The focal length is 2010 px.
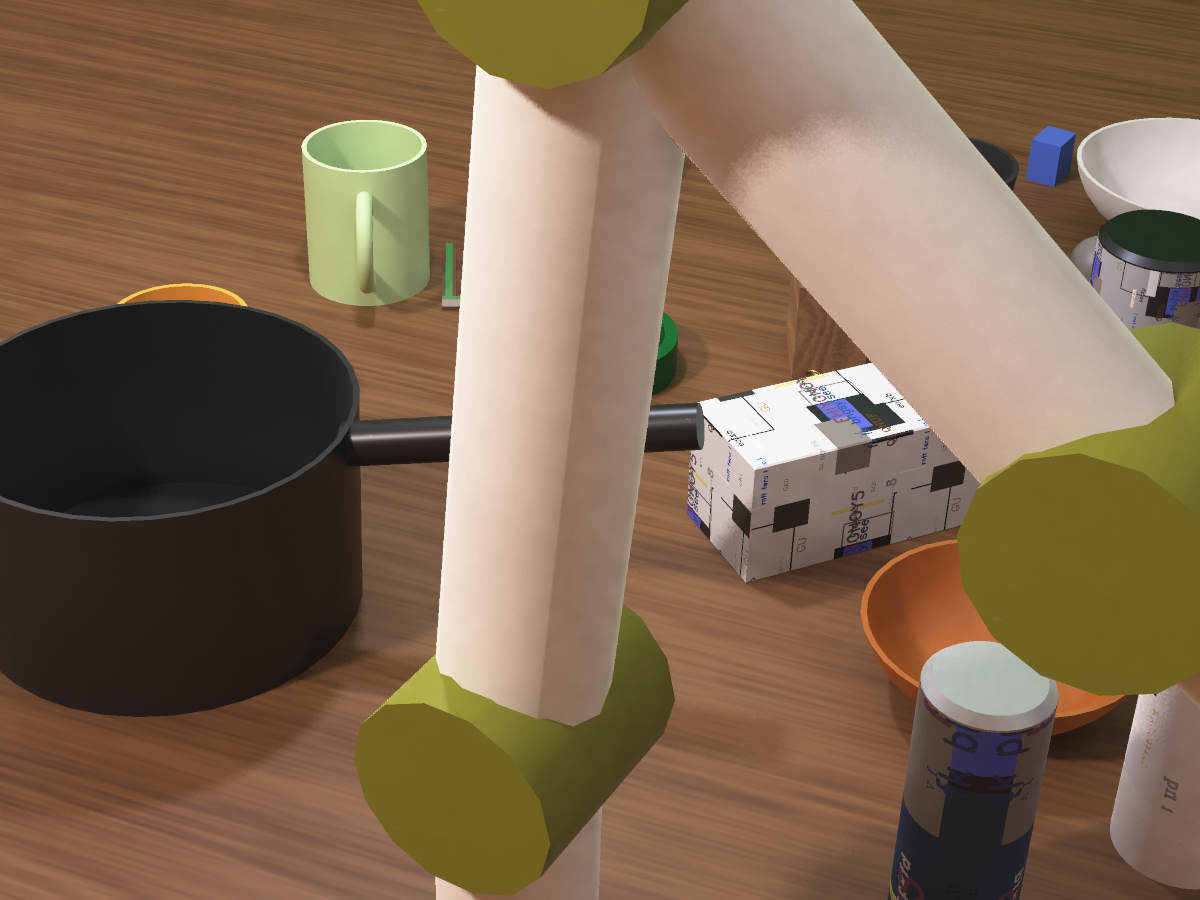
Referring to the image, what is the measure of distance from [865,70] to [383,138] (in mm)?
818

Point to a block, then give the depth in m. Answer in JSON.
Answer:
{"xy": [1051, 156], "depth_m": 1.443}

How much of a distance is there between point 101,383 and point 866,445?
401 millimetres

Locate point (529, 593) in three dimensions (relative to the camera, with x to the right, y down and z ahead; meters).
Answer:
(-0.022, 0.044, 0.616)

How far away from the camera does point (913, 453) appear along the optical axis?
104.8cm

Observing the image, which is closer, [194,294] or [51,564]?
[51,564]

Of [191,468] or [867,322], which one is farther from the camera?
[191,468]

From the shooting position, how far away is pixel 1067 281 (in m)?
0.539

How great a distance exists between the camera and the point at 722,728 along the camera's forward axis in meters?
0.949

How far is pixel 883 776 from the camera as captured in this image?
3.033 feet

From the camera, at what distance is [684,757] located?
0.932 meters

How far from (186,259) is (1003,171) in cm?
53.4

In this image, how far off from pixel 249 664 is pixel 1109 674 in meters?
0.496

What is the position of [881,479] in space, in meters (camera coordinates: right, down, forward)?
(0.147, 0.015, 1.048)

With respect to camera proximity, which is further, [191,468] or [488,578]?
[191,468]

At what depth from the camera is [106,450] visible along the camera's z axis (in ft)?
3.535

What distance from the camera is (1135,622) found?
54.8cm

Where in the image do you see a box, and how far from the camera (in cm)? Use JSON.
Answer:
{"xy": [820, 473], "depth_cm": 102.7}

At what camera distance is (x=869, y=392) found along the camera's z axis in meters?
1.070
